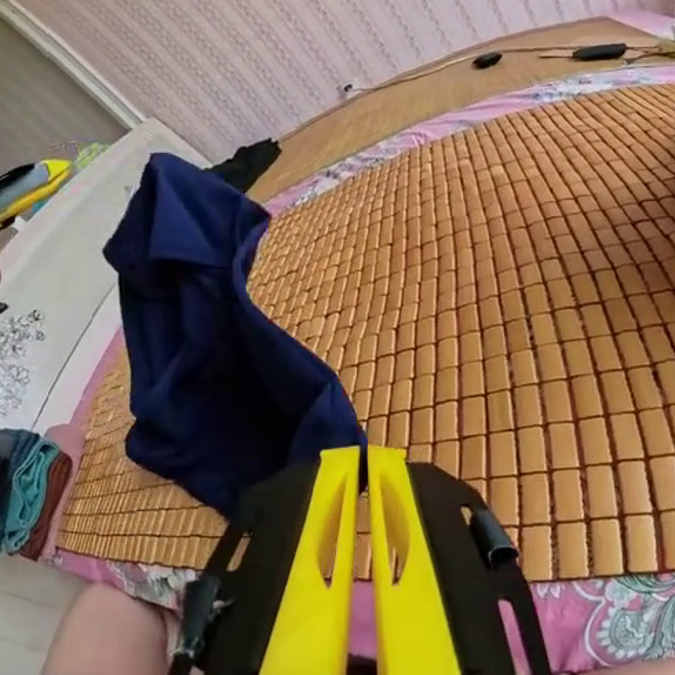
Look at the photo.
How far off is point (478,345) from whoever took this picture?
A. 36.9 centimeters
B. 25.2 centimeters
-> A
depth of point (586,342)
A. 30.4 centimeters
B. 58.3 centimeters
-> A
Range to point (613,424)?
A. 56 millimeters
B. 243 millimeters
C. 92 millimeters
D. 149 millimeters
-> B
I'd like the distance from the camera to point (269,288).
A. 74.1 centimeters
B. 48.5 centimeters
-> A
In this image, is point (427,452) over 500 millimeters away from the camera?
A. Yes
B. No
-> B
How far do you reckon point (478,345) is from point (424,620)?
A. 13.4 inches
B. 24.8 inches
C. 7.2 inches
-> A
